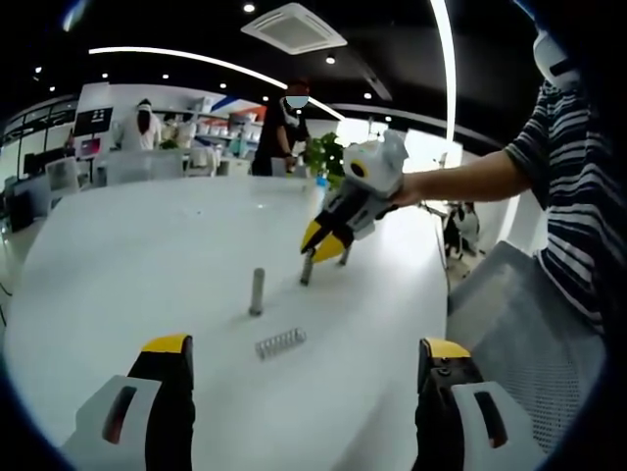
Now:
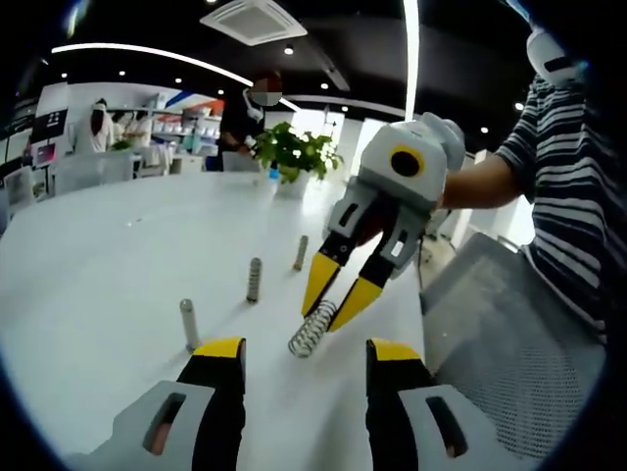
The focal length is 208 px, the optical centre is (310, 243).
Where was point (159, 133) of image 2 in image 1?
[205, 136]
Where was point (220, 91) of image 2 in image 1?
[265, 98]
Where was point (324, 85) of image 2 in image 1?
[368, 95]
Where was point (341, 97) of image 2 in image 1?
[384, 107]
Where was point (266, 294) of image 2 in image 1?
[316, 280]
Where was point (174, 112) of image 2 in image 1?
[220, 116]
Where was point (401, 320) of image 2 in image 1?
[427, 313]
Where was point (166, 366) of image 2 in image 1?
[228, 325]
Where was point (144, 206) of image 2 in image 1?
[201, 202]
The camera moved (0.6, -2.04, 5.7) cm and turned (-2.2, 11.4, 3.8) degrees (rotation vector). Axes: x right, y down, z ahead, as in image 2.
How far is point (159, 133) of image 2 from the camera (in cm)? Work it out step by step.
Match in image 1: (205, 136)
Lens distortion: too large to triangulate
Estimated depth ≈ 313.8 cm
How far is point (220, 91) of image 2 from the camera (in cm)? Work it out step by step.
Match in image 1: (265, 98)
Lens distortion: too large to triangulate
Estimated depth ≈ 382.6 cm
